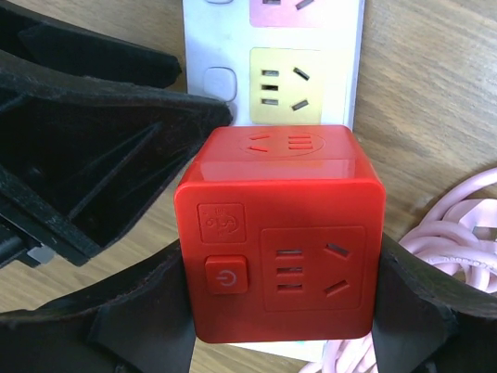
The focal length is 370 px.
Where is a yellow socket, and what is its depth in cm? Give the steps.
Pixel: (284, 82)
Opposite edges: (249, 85), (322, 87)
Apparent span = √((322 - 249)² + (87 - 85)²) = 73 px
Physical span ≈ 3.3 cm
Distance from the camera = focal length × physical span / apparent span = 370 × 3.3 / 73 = 16.7 cm
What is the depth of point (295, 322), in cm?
11.7
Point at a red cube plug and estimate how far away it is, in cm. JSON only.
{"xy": [284, 230], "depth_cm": 10.5}
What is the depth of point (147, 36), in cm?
20.0
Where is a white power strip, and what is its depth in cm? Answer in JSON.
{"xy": [358, 44], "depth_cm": 16.3}
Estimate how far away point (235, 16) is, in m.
0.157
